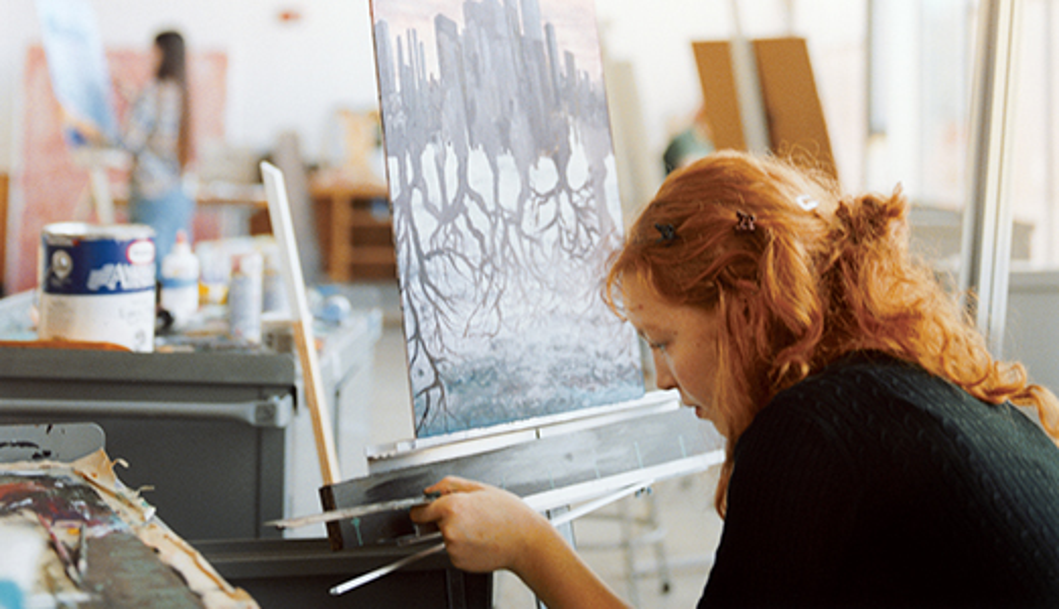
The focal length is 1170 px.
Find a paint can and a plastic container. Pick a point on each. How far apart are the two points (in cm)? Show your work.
Paint can: at (98, 285), depth ~ 177.8 cm
Plastic container: at (181, 281), depth ~ 215.8 cm
Offset across the image ~ 1.9 cm
Depth offset = 215.8 - 177.8 = 38.0 cm
Total distance = sqrt(offset across the image**2 + depth offset**2) = sqrt(1.9**2 + 38.0**2) = 38.0 cm
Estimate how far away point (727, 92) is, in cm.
303.6
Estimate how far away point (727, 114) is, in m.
3.063
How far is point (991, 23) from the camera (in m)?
2.357
